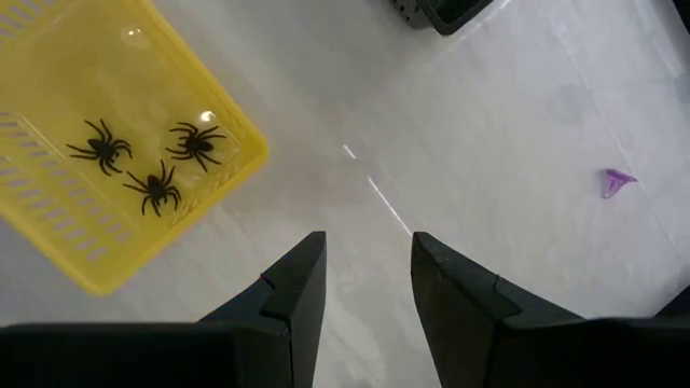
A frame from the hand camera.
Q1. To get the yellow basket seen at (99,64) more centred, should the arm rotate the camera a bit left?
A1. Yes.

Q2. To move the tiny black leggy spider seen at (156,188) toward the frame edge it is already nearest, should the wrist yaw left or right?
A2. Right.

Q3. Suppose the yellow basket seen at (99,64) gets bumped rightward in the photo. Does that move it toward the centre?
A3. Yes.

